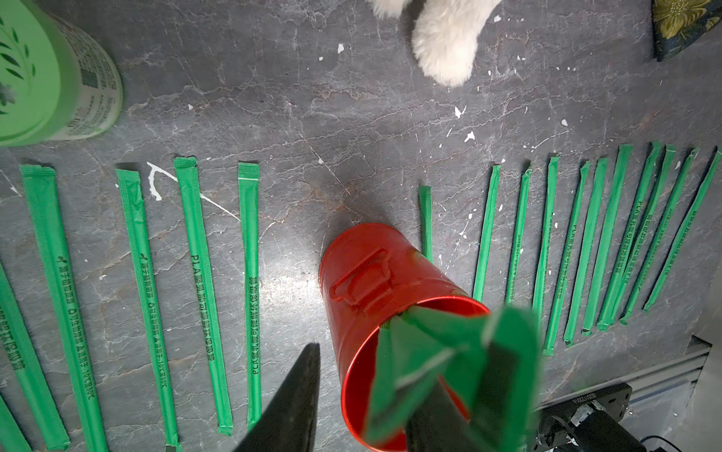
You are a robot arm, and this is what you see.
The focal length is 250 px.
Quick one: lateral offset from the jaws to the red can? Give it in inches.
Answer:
0.4 right
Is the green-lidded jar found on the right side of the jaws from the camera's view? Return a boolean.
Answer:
False
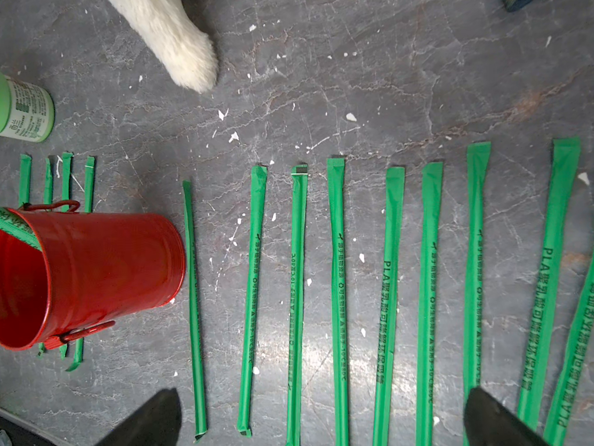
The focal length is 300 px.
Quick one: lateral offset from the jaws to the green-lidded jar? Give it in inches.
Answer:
13.5 left
